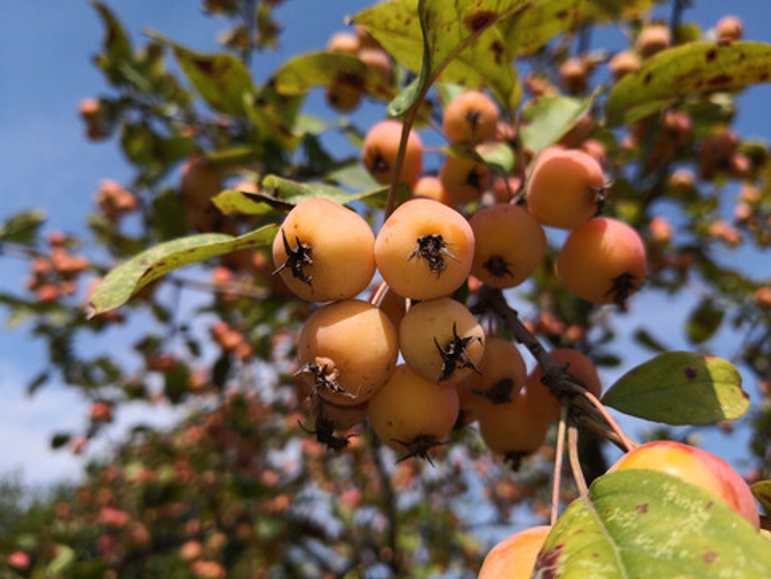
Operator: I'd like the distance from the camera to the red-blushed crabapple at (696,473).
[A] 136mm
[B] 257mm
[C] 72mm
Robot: [A]
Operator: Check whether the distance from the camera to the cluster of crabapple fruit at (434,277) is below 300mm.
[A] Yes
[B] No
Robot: [A]
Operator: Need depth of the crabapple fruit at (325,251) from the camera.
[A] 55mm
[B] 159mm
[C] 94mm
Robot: [B]
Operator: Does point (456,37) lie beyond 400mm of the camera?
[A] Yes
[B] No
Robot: [B]
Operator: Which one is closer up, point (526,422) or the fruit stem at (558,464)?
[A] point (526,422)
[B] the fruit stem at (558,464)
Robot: [B]
